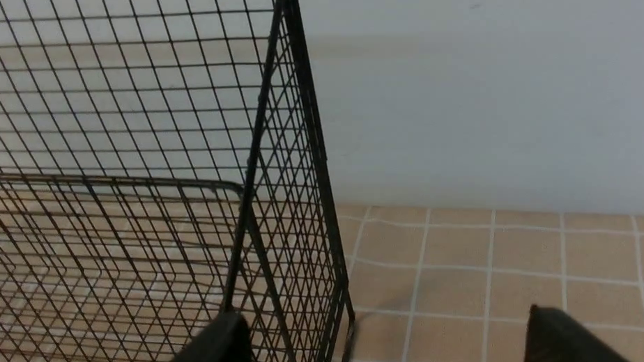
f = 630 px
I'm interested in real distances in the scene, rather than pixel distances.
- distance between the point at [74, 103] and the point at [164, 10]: 12 cm
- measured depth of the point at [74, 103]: 49 cm
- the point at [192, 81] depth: 45 cm
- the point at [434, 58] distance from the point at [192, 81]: 17 cm
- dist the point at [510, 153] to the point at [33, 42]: 34 cm
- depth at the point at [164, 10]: 42 cm
